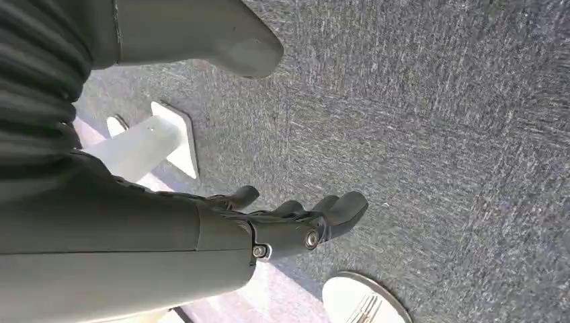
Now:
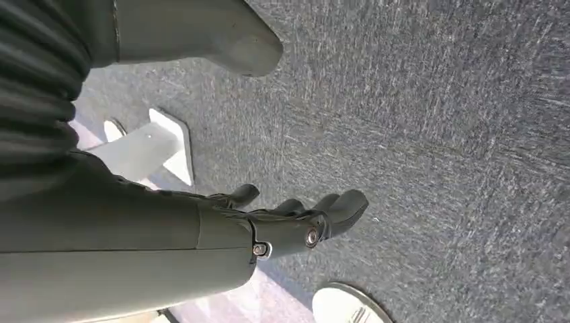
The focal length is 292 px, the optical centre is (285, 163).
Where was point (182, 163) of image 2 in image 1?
[186, 155]
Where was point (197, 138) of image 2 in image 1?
[200, 129]
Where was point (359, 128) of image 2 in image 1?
[367, 109]
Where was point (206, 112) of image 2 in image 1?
[208, 102]
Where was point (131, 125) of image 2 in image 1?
[134, 119]
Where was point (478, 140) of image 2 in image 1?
[494, 115]
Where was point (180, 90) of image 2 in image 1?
[181, 81]
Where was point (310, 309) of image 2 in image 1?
[320, 300]
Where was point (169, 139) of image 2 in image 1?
[172, 132]
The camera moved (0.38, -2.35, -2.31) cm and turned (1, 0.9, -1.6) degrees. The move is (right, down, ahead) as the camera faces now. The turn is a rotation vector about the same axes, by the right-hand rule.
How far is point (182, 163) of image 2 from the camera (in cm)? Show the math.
In image 1: (186, 155)
Lens distortion: small
With the camera's turn undone = (186, 155) rotated by (-1, -0.9, 1.6) degrees = (181, 157)
Shift in y = 157 - 163 = -6 px, too small to triangulate
Depth by eye ≈ 143.9 cm
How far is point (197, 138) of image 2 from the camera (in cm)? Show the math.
In image 1: (200, 129)
Lens distortion: small
With the camera's turn undone = (200, 129) rotated by (-1, -0.9, 1.6) degrees = (196, 132)
Shift in y = 132 - 138 = -6 px, too small to triangulate
Depth by eye ≈ 128.0 cm
